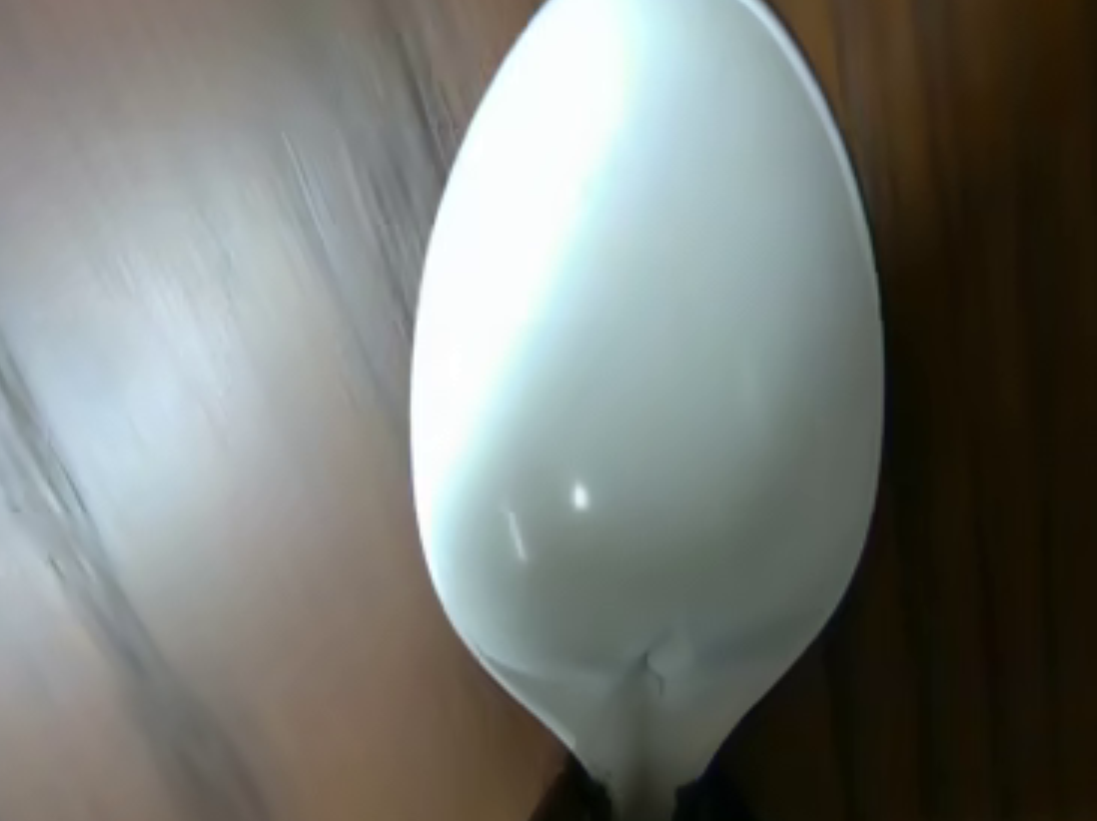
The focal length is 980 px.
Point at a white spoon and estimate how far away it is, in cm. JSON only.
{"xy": [645, 367], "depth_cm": 7.2}
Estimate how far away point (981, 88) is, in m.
0.07
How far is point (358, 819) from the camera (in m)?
0.10
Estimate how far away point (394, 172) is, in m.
0.07
